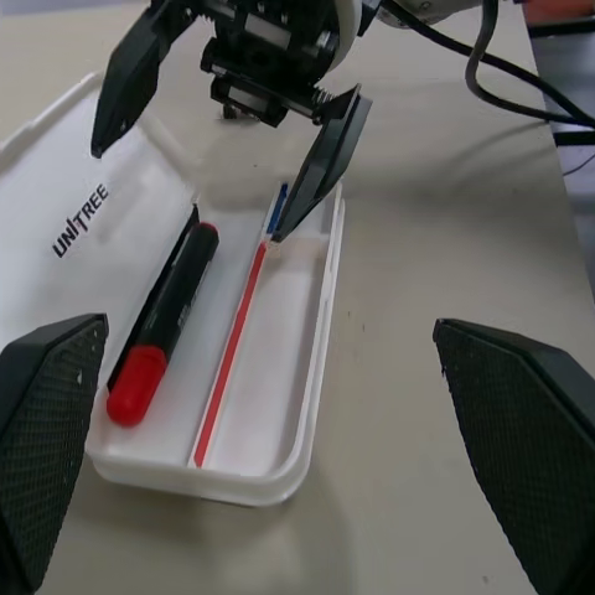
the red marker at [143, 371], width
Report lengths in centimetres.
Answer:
1.6 centimetres.
